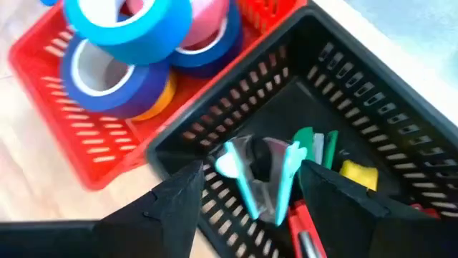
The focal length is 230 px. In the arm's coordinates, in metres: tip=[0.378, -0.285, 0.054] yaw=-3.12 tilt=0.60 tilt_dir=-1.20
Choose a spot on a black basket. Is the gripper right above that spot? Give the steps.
Black basket: pixel (310, 81)
Where the gripper would land: (261, 169)
Error right in the picture ~ 0.032 m
Error up in the picture ~ 0.058 m
Picture right, in the arm's axes = (cos(yaw), sin(yaw)) = (cos(-3.12), sin(-3.12)) = (-1.000, -0.022)
Picture up, in the arm's axes = (-sin(yaw), cos(yaw)) = (0.022, -1.000)
Move = error right * picture right + error up * picture up = 0.032 * (-1.000, -0.022) + 0.058 * (0.022, -1.000) = (-0.031, -0.059) m
Target = tip + move = (0.378, -0.285) + (-0.031, -0.059) = (0.347, -0.344) m
Distance to move = sqrt((-0.031)**2 + (-0.059)**2) = 0.067 m
Lined up (within 0.02 m)? 0.067 >= 0.02, so no
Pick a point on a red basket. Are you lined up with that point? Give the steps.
Red basket: pixel (104, 140)
Where the gripper would land: (261, 169)
Error right in the picture ~ -0.104 m
Error up in the picture ~ 0.019 m
Picture right, in the arm's axes = (cos(yaw), sin(yaw)) = (cos(-3.12), sin(-3.12)) = (-1.000, -0.022)
Picture up, in the arm's axes = (-sin(yaw), cos(yaw)) = (0.022, -1.000)
Move = error right * picture right + error up * picture up = -0.104 * (-1.000, -0.022) + 0.019 * (0.022, -1.000) = (0.104, -0.017) m
Target = tip + move = (0.378, -0.285) + (0.104, -0.017) = (0.482, -0.302) m
Distance to move = sqrt(0.104**2 + (-0.017)**2) = 0.105 m
Lined up (within 0.02 m)? 0.105 >= 0.02, so no
